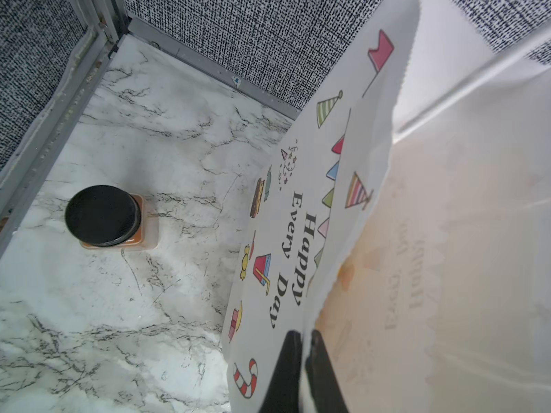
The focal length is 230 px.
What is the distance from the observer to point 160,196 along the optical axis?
0.29m

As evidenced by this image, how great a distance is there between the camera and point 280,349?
0.271 feet

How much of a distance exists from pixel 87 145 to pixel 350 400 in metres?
0.34

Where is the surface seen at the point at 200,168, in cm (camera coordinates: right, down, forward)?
(-9.6, -4.7, 31.3)

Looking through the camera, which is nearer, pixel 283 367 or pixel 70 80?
pixel 283 367

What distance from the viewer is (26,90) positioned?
0.30 m

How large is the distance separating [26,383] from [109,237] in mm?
175

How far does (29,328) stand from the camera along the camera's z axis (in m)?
0.24

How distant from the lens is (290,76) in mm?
355

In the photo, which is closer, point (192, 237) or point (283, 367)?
point (283, 367)

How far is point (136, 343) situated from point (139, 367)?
0.02 m

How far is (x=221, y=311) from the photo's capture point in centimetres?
29.0

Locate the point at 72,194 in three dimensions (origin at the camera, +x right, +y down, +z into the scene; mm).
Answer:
(-215, -12, 268)

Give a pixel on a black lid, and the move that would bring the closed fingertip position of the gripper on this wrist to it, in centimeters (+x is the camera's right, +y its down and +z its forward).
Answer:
(104, 214), offset (-13.3, -4.6, 8.8)

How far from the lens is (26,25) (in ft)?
0.91

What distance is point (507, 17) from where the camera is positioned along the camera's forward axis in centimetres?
22.1

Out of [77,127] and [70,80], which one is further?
[70,80]

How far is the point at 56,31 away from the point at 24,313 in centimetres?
30.6
